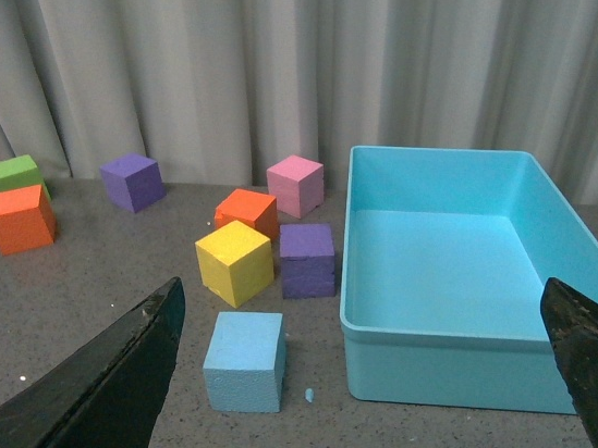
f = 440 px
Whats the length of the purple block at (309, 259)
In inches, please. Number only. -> 3.2
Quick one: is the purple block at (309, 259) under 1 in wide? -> No.
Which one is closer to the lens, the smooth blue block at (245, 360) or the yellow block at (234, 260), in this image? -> smooth blue block
